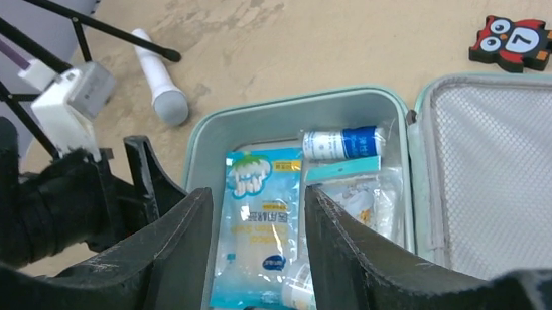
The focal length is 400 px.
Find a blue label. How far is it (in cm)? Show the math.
Location: (360, 145)
Endpoints: (343, 144), (374, 140)
Size in pixels = √((374 - 343)² + (144 - 140)²) = 31 px
Physical size ≈ 3.0 cm
Depth = focal length · physical size / size in pixels = 400 · 3.0 / 31 = 38.7 cm
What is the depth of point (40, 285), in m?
0.041
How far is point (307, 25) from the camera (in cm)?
54.8
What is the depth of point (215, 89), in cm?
57.1
